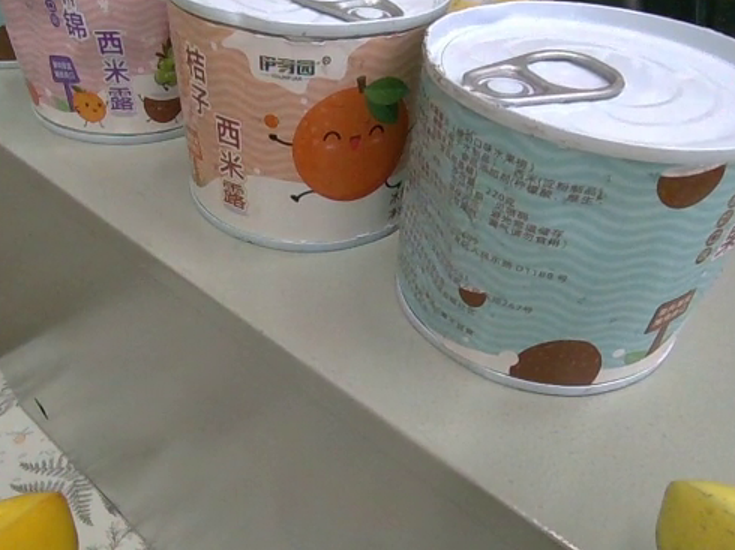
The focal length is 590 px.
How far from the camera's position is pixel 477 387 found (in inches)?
5.26

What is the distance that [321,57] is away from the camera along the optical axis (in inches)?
5.17

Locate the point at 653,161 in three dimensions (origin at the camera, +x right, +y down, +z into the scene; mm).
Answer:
(46, -18, 95)

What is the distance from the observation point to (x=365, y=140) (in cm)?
14.8

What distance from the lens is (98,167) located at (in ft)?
0.630

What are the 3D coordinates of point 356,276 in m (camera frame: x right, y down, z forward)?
(-0.003, 0.001, 0.160)

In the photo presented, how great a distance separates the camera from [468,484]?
11.6 cm

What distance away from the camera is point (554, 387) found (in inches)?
5.20

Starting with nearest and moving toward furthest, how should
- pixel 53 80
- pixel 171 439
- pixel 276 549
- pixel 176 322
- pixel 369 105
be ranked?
pixel 369 105 → pixel 176 322 → pixel 53 80 → pixel 276 549 → pixel 171 439

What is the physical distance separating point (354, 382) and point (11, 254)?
0.209 m

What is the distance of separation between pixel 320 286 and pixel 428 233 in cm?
3.8

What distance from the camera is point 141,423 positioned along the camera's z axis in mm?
260

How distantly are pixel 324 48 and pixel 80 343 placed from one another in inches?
7.74

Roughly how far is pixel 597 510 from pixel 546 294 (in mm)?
43

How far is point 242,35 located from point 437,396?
9.1cm

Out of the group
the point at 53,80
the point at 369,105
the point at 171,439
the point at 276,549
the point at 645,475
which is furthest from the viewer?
the point at 171,439

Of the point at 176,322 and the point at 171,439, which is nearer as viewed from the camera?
the point at 176,322

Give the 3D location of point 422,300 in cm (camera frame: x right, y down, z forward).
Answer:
(1.3, 0.6, 14.1)

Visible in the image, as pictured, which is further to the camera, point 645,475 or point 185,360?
point 185,360

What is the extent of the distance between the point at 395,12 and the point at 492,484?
0.360 feet

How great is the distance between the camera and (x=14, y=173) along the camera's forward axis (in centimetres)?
20.4

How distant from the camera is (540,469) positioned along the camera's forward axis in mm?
118

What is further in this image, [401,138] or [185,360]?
[185,360]
